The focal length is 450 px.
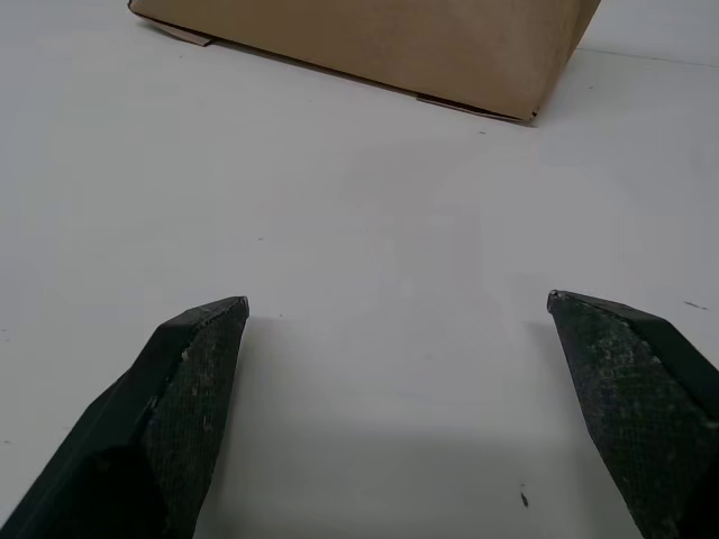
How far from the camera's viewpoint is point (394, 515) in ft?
0.284

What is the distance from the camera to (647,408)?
2.67 inches

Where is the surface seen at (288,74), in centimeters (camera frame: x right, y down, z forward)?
(-3.3, -9.7, 22.3)

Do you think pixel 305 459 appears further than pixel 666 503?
Yes

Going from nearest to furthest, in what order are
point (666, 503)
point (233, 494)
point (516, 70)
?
point (666, 503), point (233, 494), point (516, 70)

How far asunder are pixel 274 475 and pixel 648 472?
6.6 cm

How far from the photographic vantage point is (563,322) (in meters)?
0.093

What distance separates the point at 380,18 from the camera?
0.621 feet

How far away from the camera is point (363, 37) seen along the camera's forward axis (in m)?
0.197

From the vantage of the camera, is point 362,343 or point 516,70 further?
point 516,70

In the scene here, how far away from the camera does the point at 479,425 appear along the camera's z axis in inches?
3.90

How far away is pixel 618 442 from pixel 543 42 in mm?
159

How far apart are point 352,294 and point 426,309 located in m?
0.021

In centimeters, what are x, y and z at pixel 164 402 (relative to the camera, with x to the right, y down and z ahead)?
(-2.7, 1.9, 6.3)

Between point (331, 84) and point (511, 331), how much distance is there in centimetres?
15.6

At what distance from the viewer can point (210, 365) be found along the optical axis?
0.079m

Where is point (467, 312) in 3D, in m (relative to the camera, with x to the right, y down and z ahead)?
(0.031, 0.012, 0.121)

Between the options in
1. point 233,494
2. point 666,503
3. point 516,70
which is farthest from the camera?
point 516,70

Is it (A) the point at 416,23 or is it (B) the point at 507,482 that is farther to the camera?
(A) the point at 416,23

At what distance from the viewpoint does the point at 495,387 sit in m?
0.106

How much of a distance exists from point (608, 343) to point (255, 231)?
101 millimetres

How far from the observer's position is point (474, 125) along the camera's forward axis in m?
0.200
